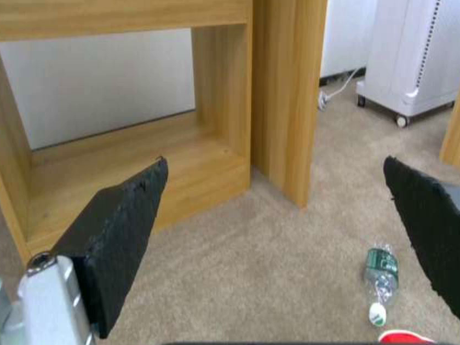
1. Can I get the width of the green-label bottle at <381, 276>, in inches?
My estimate is 2.4 inches.
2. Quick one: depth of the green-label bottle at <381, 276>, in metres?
0.563 metres from the camera.
